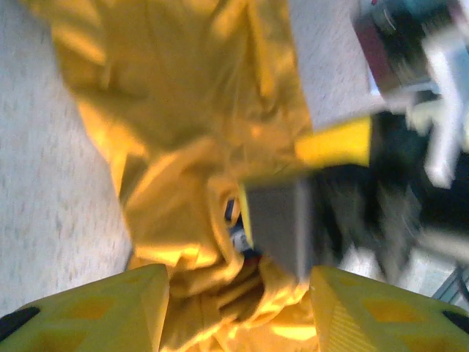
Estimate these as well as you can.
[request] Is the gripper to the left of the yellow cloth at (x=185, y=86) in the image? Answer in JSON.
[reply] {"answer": false}
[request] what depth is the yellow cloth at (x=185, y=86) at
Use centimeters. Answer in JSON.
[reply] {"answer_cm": 24.3}
